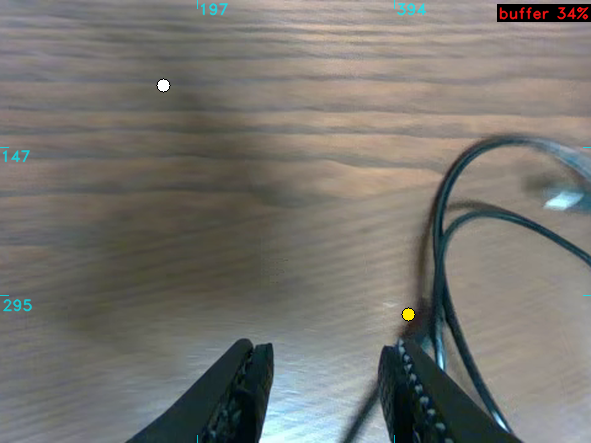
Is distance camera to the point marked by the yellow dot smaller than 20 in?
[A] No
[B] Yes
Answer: B
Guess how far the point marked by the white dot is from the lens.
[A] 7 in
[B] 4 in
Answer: A
